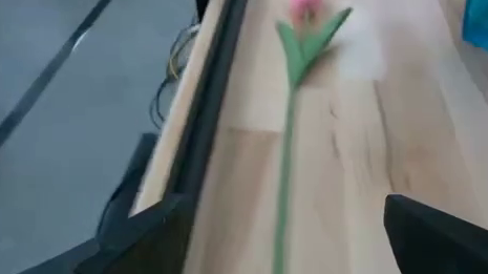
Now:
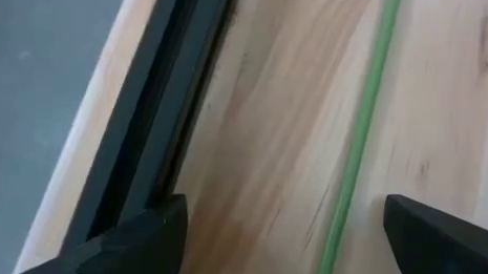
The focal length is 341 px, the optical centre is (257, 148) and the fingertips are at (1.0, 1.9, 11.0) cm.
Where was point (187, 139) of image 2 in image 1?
[196, 209]
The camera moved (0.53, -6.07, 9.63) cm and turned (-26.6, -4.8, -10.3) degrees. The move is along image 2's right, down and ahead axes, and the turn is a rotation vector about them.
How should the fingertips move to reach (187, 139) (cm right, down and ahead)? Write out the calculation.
Match in image 1: (196, 209)
Lens distortion: small
Corrected for the turn = (196, 209) rotated by (26.6, 4.8, 10.3) degrees = (229, 38)
Shift in y = 38 − 139 = -101 px
Pixels from centre = 38 − 148 = -110 px
Depth = (focal length × move down − pixels from centre × move ahead) ÷ shift = (341 × (-6.07) − (-110) × 9.63) ÷ (-101) = (-2069.87 − (-1059.3)) ÷ (-101) = -1010.57 ÷ (-101) = 10.0 cm
Right of the camera = (x − centre x) × depth ÷ focal length = (187 − 257) × 10.0 ÷ 341 = -2.1 cm
Down from the camera = (y − centre y) × depth ÷ focal length = (139 − 148) × 10.0 ÷ 341 = -0.3 cm
From the fingertips = (right, down, depth) − fingertips = (-2.1, -0.3, 10.0) − (1.0, 1.9, 11.0) = (-3.1, -2.2, -1.0) cm
Would the fingertips close on that exact spot? no
